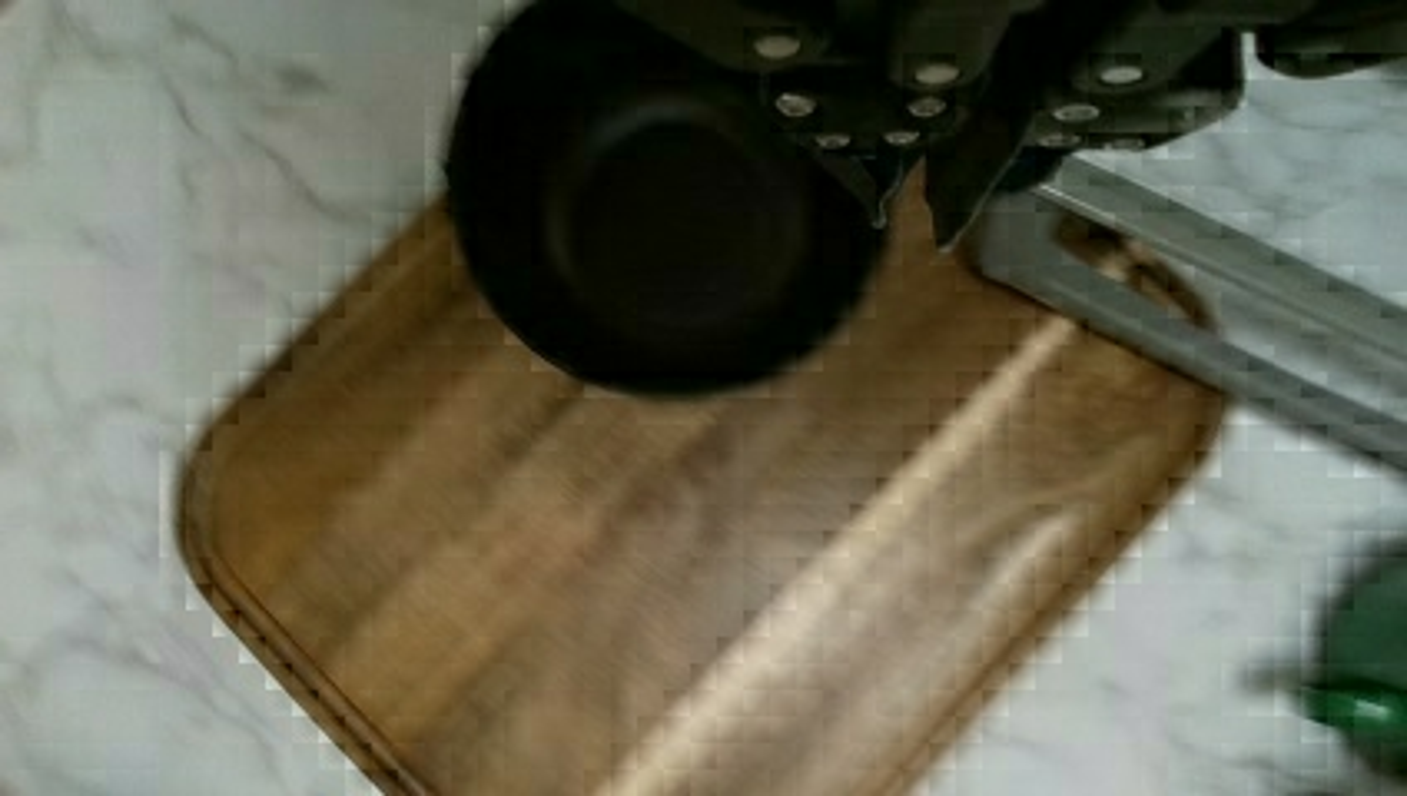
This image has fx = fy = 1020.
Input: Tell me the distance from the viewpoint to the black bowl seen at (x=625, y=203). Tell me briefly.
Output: Around 0.448 meters.
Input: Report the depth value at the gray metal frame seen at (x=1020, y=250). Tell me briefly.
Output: 0.428 meters from the camera.
